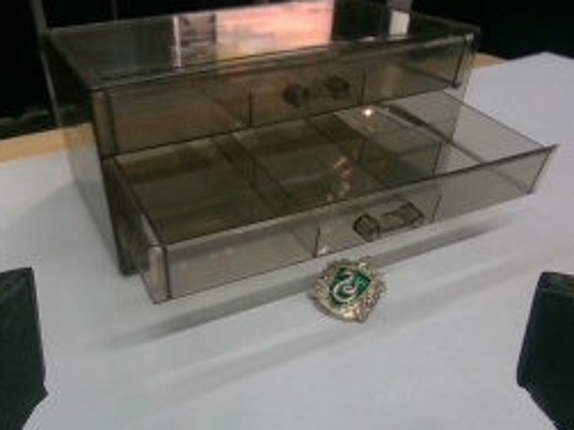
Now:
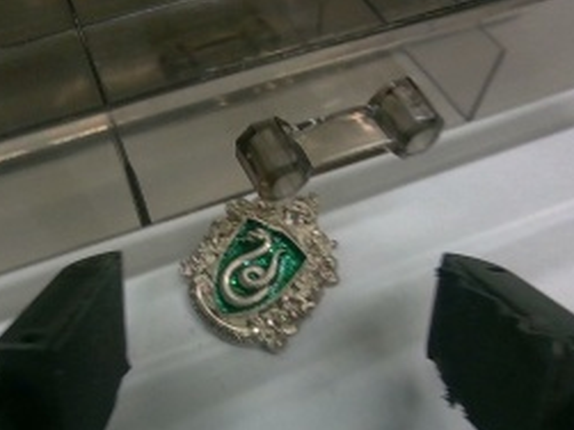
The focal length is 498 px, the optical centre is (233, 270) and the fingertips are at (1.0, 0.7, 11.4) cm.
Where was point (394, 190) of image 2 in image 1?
[399, 262]
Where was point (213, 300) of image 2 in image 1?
[329, 301]
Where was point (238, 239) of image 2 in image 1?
[337, 275]
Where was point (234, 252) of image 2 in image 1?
[336, 280]
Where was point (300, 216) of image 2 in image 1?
[364, 265]
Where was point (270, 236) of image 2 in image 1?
[352, 273]
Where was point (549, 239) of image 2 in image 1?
[473, 278]
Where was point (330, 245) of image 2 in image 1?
[380, 275]
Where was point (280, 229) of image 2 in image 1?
[356, 269]
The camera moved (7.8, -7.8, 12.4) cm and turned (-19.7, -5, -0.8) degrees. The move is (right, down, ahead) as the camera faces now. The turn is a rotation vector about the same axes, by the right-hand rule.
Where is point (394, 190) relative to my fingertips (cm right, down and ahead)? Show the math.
In image 1: (399, 262)
Lens distortion: small
Corrected for the turn = (399, 262) rotated by (19.7, 5, 0.8) degrees = (464, 82)
Disparity in y = 82 − 190 = -108 px
Pixels from centre = 82 − 270 = -188 px
Depth = (focal length × move down − pixels from centre × move ahead) ÷ disparity = (498 × (-7.8) − (-188) × 12.4) ÷ (-108) = (-3884.4 − (-2331.2)) ÷ (-108) = -1553.2 ÷ (-108) = 14.4 cm
Right of the camera = (x − centre x) × depth ÷ focal length = (394 − 233) × 14.4 ÷ 498 = 4.7 cm
Down from the camera = (y − centre y) × depth ÷ focal length = (190 − 270) × 14.4 ÷ 498 = -2.3 cm
Offset = (right, down, depth) − fingertips = (4.7, -2.3, 14.4) − (1.0, 0.7, 11.4) = (3.7, -3.0, 3.0) cm
Would the fingertips close on that exact spot? no
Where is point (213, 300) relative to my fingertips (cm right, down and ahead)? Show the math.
In image 1: (329, 301)
Lens distortion: small
Corrected for the turn = (329, 301) rotated by (19.7, 5, 0.8) degrees = (381, 126)
Disparity in y = 126 − 300 = -174 px
Pixels from centre = 126 − 270 = -144 px
Depth = (focal length × move down − pixels from centre × move ahead) ÷ disparity = (498 × (-7.8) − (-144) × 12.4) ÷ (-174) = (-3884.4 − (-1785.6)) ÷ (-174) = -2098.8 ÷ (-174) = 12.1 cm
Right of the camera = (x − centre x) × depth ÷ focal length = (213 − 233) × 12.1 ÷ 498 = -0.5 cm
Down from the camera = (y − centre y) × depth ÷ focal length = (300 − 270) × 12.1 ÷ 498 = 0.7 cm
Offset = (right, down, depth) − fingertips = (-0.5, 0.7, 12.1) − (1.0, 0.7, 11.4) = (-1.5, 0.0, 0.7) cm
Would the fingertips close on that exact spot? maybe
